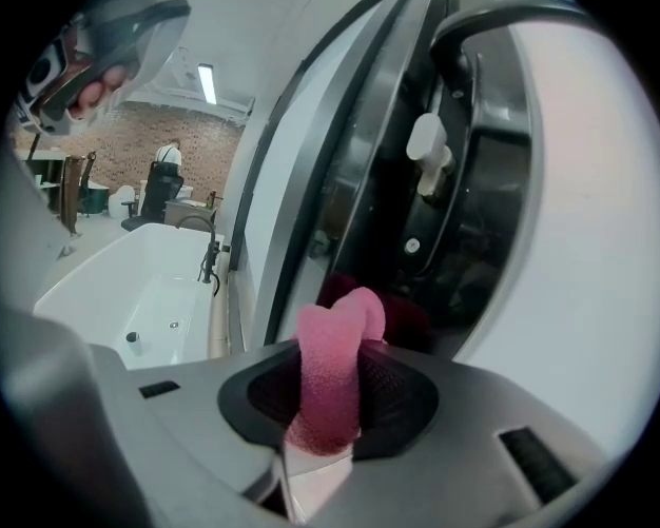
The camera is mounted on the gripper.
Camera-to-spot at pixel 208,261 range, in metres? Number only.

0.641

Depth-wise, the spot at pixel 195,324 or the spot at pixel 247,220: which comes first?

spot at pixel 195,324

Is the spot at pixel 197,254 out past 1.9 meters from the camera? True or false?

False

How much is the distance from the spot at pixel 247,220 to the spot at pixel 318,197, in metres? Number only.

1.543

